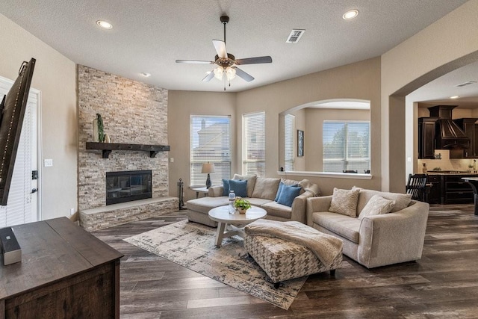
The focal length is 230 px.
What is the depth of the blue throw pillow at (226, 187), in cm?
517.6
